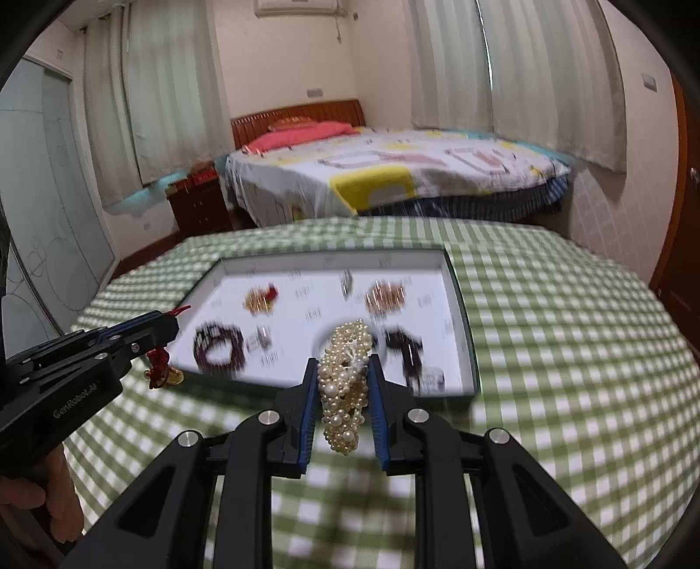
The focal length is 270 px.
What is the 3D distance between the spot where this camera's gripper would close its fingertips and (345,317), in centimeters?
15.9

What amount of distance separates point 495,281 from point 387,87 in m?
2.542

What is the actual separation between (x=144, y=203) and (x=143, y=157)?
45.2 centimetres

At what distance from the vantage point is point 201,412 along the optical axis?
0.692ft

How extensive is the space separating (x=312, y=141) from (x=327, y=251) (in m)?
1.910

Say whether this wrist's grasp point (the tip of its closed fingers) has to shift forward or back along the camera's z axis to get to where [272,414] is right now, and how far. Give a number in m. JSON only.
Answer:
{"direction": "back", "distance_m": 0.054}

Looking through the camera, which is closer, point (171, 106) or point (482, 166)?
point (482, 166)

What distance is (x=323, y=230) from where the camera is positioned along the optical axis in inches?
19.84

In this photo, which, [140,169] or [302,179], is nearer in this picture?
[302,179]

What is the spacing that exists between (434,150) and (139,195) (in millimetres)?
2411

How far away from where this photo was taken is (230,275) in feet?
1.301

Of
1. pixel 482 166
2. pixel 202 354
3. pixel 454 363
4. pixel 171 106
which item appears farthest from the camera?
pixel 171 106

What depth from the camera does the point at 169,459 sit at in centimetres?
5.1

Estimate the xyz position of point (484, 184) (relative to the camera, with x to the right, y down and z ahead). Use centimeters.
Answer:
(46.6, -37.8, 72.3)

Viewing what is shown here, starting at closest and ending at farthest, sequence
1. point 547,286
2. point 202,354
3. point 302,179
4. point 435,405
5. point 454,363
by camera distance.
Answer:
point 435,405 < point 454,363 < point 202,354 < point 547,286 < point 302,179

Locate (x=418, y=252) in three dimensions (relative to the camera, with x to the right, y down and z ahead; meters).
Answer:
(0.097, -0.060, 0.325)

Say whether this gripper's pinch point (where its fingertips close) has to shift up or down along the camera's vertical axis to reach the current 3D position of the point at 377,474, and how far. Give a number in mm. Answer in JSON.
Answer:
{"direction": "down", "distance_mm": 84}

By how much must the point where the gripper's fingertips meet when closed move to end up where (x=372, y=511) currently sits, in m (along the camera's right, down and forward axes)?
(0.019, 0.102, 0.006)

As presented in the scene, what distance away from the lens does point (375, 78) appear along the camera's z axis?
1.948 m

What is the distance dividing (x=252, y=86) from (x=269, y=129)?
1.778 ft

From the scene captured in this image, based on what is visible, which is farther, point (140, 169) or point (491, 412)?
point (140, 169)

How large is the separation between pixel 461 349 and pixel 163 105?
263.6 centimetres

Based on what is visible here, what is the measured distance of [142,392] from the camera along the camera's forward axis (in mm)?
230

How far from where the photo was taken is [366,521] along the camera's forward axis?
129 mm

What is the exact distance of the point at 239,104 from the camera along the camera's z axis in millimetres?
1861

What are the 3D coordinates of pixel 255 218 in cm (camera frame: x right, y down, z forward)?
(-50.4, -48.1, 147.7)

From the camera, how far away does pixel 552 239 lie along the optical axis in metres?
0.410
